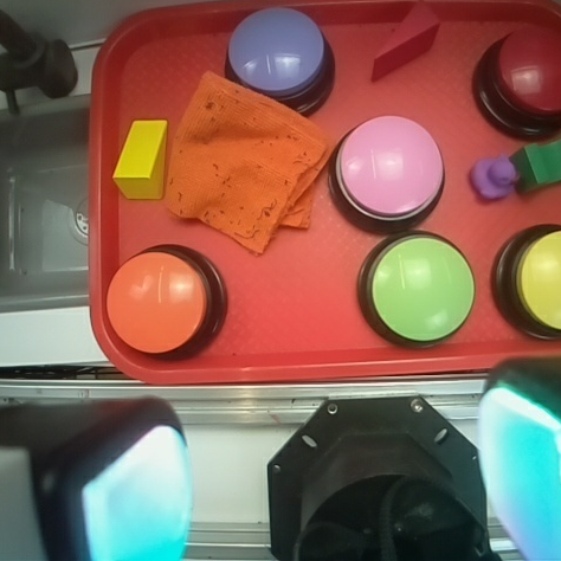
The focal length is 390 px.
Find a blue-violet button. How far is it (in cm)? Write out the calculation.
Location: (278, 56)
Endpoints: (233, 30), (332, 77)
Apparent span = √((332 - 233)² + (77 - 30)²) = 110 px
Real span ≈ 8.1 cm
Depth = focal length × real span / apparent span = 390 × 8.1 / 110 = 28.7 cm
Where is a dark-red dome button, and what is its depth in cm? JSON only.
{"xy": [537, 71], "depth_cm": 27.7}
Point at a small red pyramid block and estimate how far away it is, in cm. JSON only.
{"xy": [406, 42], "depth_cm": 28.7}
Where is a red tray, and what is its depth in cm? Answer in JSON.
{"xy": [273, 342], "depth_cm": 29.8}
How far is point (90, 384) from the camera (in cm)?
30.0
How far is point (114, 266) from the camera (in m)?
0.302
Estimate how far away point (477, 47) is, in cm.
31.5
